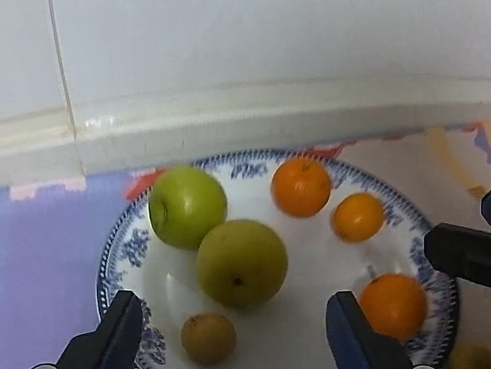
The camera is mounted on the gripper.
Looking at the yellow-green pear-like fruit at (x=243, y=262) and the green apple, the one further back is the green apple.
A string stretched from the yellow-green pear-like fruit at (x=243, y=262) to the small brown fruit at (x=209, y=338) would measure 0.04 metres.
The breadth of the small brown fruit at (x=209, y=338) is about 0.03 metres.
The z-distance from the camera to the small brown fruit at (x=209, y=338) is 0.18 metres.
